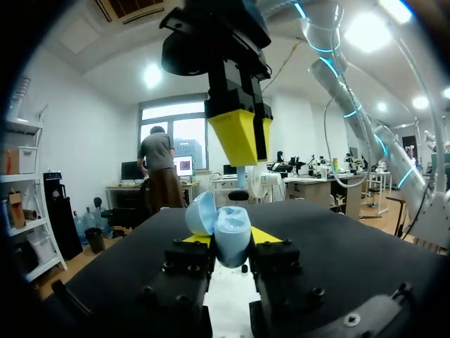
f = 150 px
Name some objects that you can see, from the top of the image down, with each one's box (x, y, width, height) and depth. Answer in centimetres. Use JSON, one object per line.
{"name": "computer monitor", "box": [349, 147, 9, 11], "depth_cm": 253.1}
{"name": "computer monitor", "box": [174, 156, 19, 21], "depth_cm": 236.5}
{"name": "computer monitor", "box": [121, 161, 23, 19], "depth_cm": 222.9}
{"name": "white fan", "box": [248, 163, 33, 36], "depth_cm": 123.2}
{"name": "computer monitor", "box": [223, 165, 14, 10], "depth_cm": 256.4}
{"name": "white desk", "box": [105, 181, 95, 27], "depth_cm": 191.1}
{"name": "black office chair", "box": [228, 190, 21, 16], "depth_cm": 204.8}

